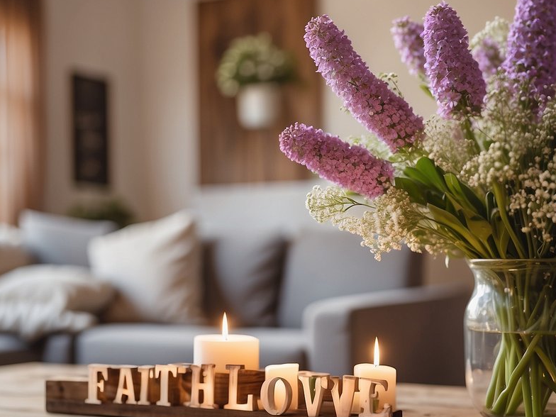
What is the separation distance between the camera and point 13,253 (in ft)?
11.2

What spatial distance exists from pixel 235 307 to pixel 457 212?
232 centimetres

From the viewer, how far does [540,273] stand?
42.9 inches

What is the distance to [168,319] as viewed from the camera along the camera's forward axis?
10.6 feet

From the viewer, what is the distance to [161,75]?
5.37m

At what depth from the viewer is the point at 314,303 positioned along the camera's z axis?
3216 mm

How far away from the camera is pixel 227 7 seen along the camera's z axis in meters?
5.15

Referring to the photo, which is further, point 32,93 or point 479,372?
point 32,93

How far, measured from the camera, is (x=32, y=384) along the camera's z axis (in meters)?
1.70

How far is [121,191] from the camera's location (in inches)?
208

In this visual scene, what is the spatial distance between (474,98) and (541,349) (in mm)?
346

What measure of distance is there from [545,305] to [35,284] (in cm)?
232

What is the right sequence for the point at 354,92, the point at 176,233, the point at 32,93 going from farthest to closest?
the point at 32,93, the point at 176,233, the point at 354,92

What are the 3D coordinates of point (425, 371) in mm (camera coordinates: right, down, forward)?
(502, 555, 2791)

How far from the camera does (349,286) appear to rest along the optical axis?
10.4 feet

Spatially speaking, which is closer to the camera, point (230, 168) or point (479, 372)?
point (479, 372)

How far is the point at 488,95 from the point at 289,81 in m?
3.74

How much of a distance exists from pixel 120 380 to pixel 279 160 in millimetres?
3687

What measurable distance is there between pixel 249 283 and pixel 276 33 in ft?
6.89

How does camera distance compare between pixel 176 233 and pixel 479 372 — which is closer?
pixel 479 372

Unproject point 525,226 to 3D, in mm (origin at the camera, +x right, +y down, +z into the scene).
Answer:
(324, 24, 1078)

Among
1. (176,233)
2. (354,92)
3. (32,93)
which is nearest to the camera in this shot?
(354,92)

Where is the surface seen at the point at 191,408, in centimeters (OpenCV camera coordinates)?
(-13, 30, 123)
